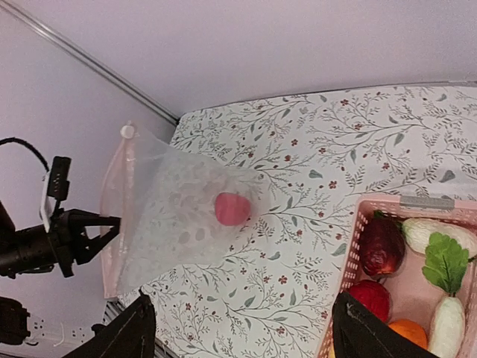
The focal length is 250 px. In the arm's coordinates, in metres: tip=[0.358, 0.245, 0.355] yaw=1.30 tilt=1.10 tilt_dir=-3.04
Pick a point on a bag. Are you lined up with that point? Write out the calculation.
Bag: at (144, 190)
Where the gripper would land if lowered straight down: (371, 298)
Gap right in the image ~ -0.211 m
Gap up in the image ~ 0.152 m
Image right, in the arm's axes = (cos(yaw), sin(yaw)) = (cos(1.30), sin(1.30)) = (0.267, 0.964)
Image up, in the arm's axes = (-sin(yaw), cos(yaw)) = (-0.964, 0.267)
Move = gap right * image right + gap up * image up = -0.211 * (0.267, 0.964) + 0.152 * (-0.964, 0.267) = (-0.203, -0.163) m
New position = tip + move = (0.358, 0.245) + (-0.203, -0.163) = (0.155, 0.082) m
Length of the move = sqrt((-0.203)**2 + (-0.163)**2) = 0.260 m
Lined up (within 0.02 m)? 0.260 >= 0.02, so no
